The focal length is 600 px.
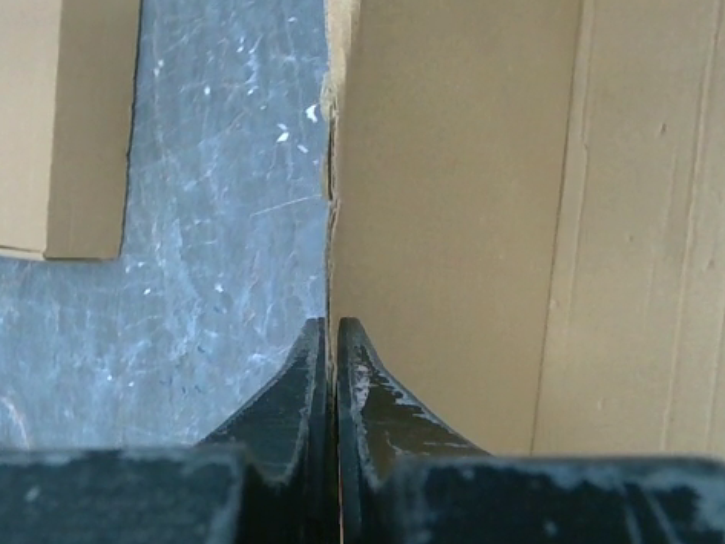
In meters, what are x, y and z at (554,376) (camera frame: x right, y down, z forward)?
(0.093, 0.051, 0.297)

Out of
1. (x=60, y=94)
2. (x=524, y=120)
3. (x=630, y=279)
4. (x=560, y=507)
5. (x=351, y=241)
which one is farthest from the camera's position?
(x=60, y=94)

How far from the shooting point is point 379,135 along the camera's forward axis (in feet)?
0.535

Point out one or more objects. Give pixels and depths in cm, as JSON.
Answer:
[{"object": "neat closed carton", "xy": [22, 71], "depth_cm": 40.3}, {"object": "creased panels", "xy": [635, 193], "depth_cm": 27.9}]

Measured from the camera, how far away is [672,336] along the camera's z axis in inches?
10.76

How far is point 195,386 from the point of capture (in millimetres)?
416

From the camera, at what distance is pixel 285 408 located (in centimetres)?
9.1

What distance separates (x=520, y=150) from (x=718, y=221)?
0.304 feet

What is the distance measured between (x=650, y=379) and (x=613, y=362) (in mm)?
17

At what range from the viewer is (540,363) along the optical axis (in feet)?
0.987

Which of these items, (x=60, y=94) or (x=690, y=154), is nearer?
(x=690, y=154)

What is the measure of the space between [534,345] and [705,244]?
0.087 m

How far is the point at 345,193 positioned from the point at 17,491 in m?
0.123

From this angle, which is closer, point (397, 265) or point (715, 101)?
point (397, 265)

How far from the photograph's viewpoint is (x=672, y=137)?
272mm

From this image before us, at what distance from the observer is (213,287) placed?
40.7 cm

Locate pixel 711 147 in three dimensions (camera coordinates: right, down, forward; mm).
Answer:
(153, -54, 264)

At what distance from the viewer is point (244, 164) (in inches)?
15.49
